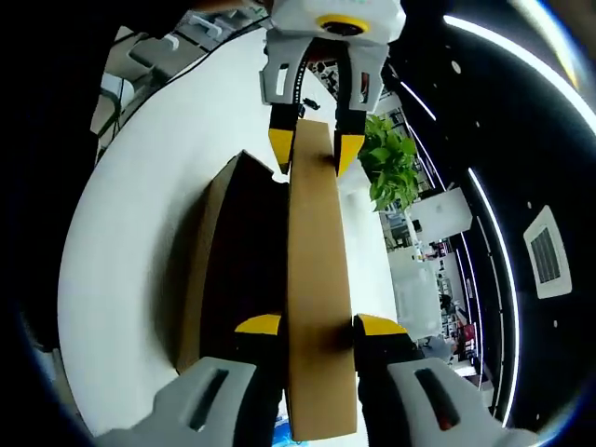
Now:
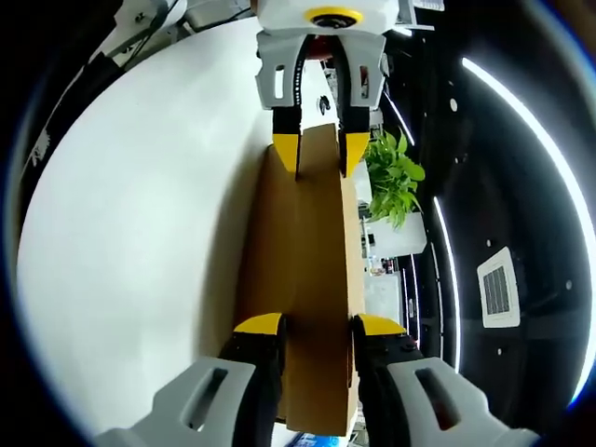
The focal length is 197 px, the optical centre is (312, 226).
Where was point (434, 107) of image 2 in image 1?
[440, 76]
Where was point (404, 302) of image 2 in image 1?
[462, 283]
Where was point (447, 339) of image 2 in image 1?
[506, 316]
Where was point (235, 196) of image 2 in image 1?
[175, 223]
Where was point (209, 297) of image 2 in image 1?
[157, 289]
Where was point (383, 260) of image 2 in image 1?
[433, 244]
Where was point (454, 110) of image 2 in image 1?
[459, 72]
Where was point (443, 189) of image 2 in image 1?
[474, 158]
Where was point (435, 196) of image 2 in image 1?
[469, 168]
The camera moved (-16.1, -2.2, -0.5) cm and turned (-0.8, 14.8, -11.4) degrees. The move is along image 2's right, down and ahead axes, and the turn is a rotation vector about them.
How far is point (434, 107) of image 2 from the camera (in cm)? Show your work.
In image 1: (440, 76)
Lens distortion: too large to triangulate
Depth by eye ≈ 279.2 cm
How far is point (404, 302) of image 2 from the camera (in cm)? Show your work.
In image 1: (462, 283)
Lens distortion: too large to triangulate
Depth by eye ≈ 489.3 cm
